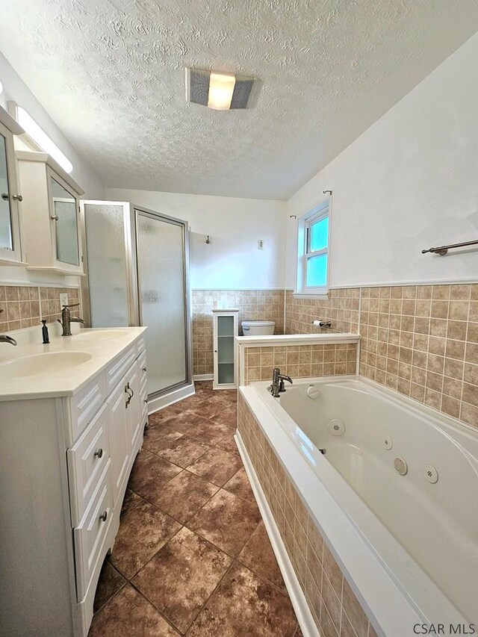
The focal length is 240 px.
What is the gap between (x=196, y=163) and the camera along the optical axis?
2283 millimetres

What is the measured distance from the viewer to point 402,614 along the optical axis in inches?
20.7

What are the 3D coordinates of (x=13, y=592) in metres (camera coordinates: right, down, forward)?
(-0.68, 0.82, 0.73)

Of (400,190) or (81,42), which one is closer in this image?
(81,42)

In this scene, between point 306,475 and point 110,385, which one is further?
point 110,385

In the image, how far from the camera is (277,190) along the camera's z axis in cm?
292

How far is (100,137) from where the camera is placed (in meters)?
1.89

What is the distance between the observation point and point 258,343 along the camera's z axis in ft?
5.75

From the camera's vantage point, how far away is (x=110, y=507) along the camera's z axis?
3.40ft

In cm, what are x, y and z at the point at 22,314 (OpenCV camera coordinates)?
(-115, -2, 129)

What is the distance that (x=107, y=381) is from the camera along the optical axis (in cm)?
106

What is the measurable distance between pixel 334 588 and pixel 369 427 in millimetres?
1038

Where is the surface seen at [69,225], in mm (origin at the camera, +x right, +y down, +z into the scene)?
(-1116, -611, 1600)

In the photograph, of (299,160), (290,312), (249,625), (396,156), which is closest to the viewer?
(249,625)

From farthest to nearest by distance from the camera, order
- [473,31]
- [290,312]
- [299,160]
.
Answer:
[290,312]
[299,160]
[473,31]

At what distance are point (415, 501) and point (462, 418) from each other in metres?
0.46

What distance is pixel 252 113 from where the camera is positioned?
160 centimetres

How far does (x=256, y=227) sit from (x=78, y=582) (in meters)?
3.29

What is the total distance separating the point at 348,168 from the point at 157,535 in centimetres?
276

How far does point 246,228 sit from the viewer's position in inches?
126

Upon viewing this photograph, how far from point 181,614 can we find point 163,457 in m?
0.93

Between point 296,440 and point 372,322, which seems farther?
point 372,322

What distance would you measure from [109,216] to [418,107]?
234 centimetres
